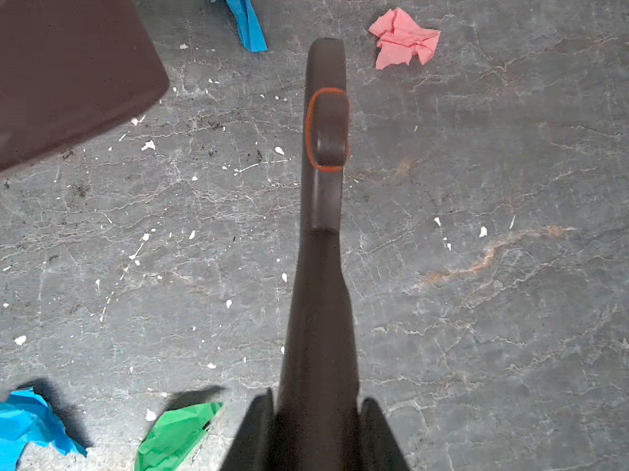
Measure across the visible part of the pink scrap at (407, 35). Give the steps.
Actual span ≈ 6.4 cm
Opposite edges: (378, 39), (440, 32)
Span in pixels = sqrt((440 - 378)^2 + (39 - 32)^2) = 62 px
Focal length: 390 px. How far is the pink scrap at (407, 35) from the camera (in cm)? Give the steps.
Depth = focal length * actual span / span in pixels = 390 * 6.4 / 62 = 40.3 cm
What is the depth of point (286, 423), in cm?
7.8
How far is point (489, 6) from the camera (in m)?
0.407
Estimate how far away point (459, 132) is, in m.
0.379
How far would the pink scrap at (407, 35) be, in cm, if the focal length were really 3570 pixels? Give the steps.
Depth = focal length * actual span / span in pixels = 3570 * 6.4 / 62 = 368.5 cm
